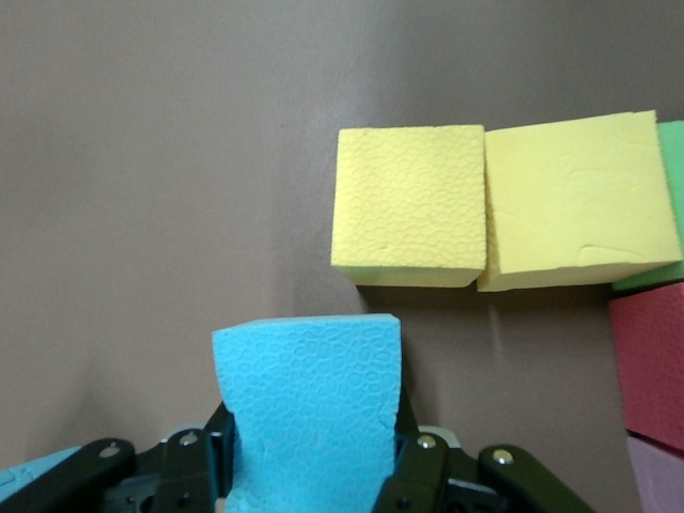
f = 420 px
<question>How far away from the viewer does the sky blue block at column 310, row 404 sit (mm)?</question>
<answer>126</answer>
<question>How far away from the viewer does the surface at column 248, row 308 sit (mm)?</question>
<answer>231</answer>
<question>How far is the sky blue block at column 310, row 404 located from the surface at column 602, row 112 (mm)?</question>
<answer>214</answer>
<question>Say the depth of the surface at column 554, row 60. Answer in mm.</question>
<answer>229</answer>
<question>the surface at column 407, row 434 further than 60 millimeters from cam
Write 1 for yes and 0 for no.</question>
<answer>1</answer>
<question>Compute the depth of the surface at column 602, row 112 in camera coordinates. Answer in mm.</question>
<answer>219</answer>
